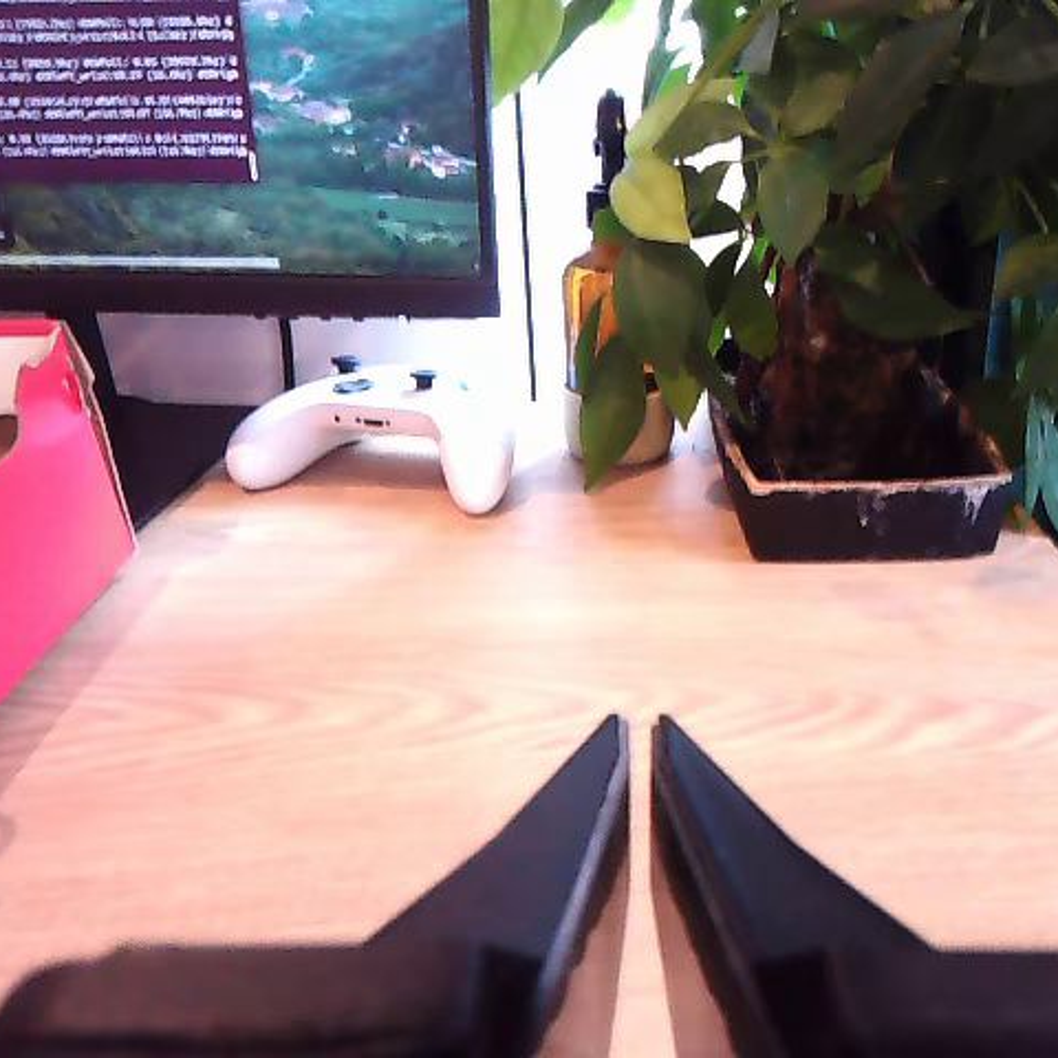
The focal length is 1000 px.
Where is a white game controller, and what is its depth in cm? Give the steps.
Location: (378, 424)
Endpoints: (245, 417), (514, 447)
Span in pixels = √((514 - 245)² + (447 - 417)²) = 271 px
Actual span ≈ 15.3 cm
Depth = focal length · actual span / span in pixels = 1000 · 15.3 / 271 = 56.5 cm
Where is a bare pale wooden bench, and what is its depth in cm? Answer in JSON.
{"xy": [567, 660], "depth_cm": 40.7}
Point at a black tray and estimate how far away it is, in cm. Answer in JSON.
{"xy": [862, 497], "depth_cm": 45.9}
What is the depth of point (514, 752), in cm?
35.8
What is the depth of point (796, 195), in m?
0.403
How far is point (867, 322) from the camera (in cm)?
46.6
